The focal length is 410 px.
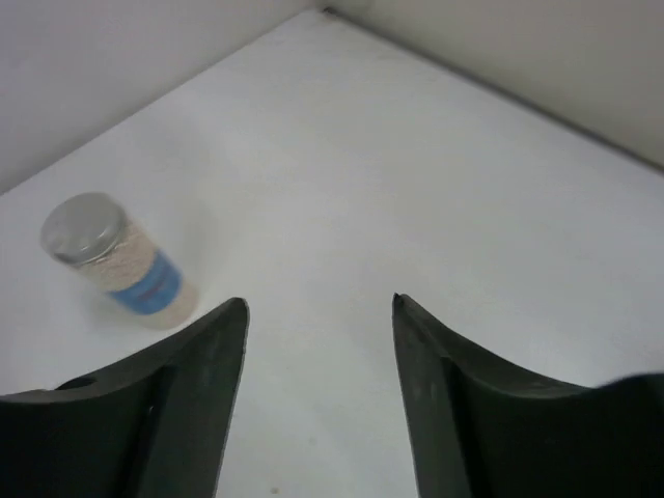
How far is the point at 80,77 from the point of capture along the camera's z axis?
1.788 ft

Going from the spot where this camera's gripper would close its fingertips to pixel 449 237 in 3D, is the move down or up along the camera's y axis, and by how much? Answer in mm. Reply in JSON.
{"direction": "up", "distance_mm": 35}

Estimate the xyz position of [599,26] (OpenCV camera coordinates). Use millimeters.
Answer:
(270, -230, 413)

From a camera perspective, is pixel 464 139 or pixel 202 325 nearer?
pixel 202 325

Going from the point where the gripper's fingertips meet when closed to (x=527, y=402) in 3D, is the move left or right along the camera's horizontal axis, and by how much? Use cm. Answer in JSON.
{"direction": "right", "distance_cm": 2.7}

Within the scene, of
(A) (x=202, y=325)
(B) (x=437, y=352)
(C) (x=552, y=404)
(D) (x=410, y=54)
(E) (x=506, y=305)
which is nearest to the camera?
(C) (x=552, y=404)

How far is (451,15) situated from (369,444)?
1.707ft

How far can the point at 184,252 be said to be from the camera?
464 mm

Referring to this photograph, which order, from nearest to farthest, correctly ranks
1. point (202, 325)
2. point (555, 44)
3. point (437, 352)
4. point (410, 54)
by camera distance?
point (437, 352) < point (202, 325) < point (555, 44) < point (410, 54)

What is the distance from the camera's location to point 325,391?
360 millimetres

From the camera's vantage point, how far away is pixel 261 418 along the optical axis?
35.5 cm

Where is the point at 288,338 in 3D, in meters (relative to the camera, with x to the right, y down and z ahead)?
(-0.043, 0.083, 0.391)

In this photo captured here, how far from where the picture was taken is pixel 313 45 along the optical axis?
64.5cm

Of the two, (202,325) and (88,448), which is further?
(202,325)

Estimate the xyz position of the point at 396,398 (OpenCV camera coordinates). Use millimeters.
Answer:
(53, 125, 348)

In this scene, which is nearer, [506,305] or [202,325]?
[202,325]

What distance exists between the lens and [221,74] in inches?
25.21

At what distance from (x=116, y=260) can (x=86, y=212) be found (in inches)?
1.72

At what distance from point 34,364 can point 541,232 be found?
20.97 inches

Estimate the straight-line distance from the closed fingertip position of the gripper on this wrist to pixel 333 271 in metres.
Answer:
0.274

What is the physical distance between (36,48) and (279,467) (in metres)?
0.557

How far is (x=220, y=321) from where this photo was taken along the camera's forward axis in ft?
0.381

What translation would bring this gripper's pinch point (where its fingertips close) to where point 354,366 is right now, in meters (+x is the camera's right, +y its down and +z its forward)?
(0.023, 0.084, 0.219)

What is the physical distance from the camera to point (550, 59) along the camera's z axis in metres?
0.471

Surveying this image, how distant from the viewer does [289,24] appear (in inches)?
27.13

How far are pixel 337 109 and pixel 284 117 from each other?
2.89 inches

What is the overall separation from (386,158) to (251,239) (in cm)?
18.7
